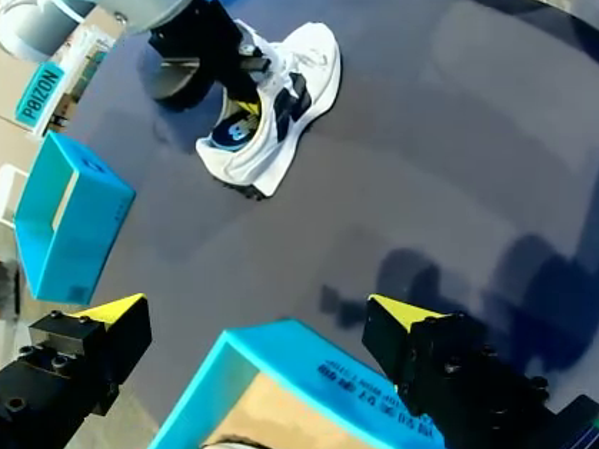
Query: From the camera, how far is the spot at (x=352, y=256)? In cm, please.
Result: About 36.8 centimeters.
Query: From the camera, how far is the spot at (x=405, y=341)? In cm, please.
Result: About 8.3 centimeters.
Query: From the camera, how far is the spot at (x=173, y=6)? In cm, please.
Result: About 18.7 centimeters.
